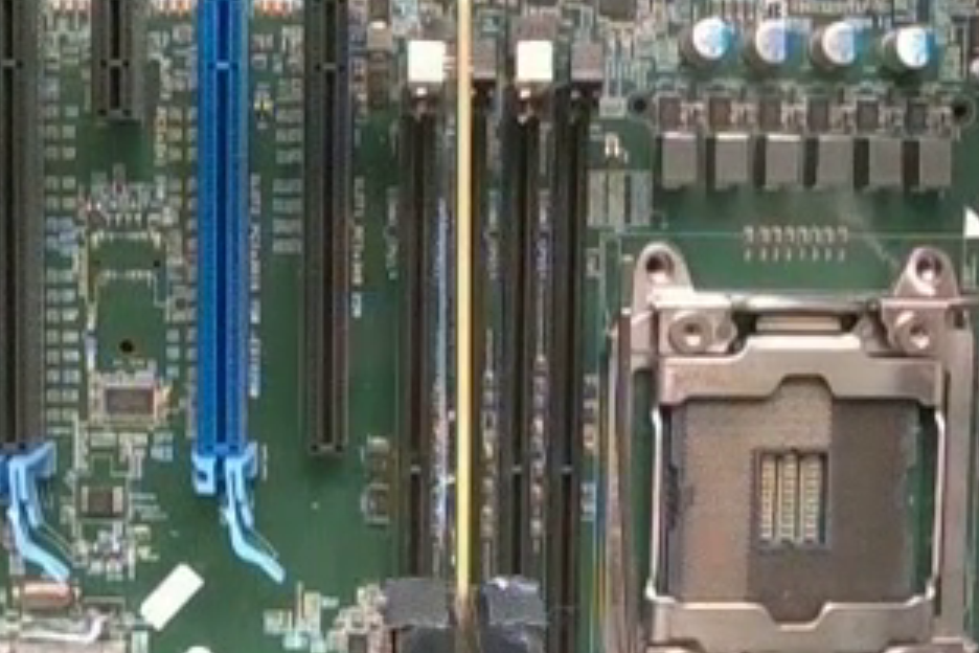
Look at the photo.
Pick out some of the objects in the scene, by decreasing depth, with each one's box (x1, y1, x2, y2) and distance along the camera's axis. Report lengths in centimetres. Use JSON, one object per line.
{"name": "black memory slot", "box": [496, 94, 540, 578], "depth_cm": 24.9}
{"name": "black memory slot", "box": [392, 110, 439, 575], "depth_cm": 24.6}

